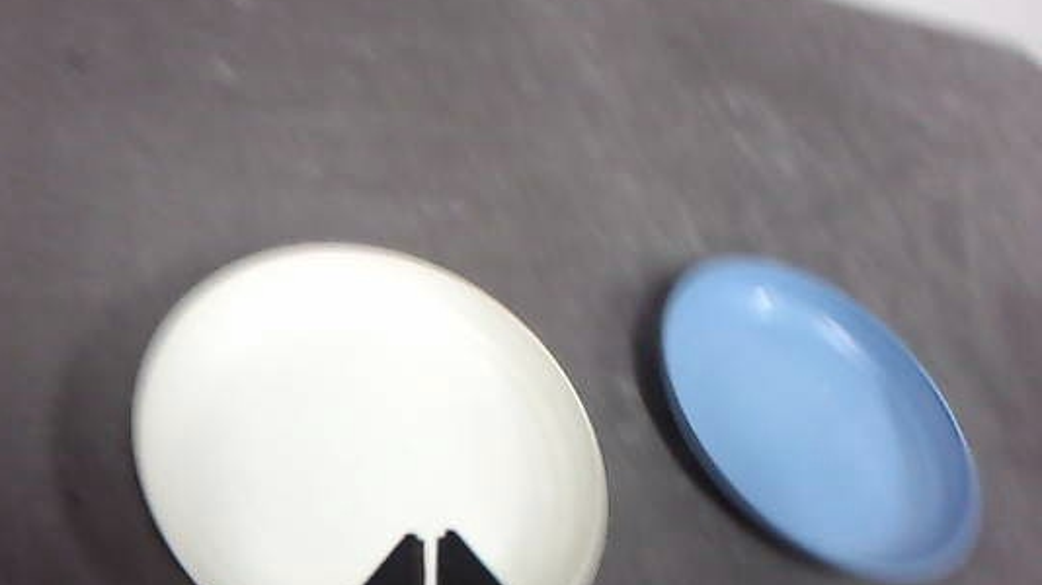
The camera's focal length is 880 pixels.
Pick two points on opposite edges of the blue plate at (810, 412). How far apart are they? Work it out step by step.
Physical span ≈ 20.1 cm
Opposite edges: (669, 298), (971, 545)
Apparent span = √((971 − 669)² + (545 − 298)²) = 390 px
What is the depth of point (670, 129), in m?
0.633
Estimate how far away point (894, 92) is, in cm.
81.9
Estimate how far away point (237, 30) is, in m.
0.515
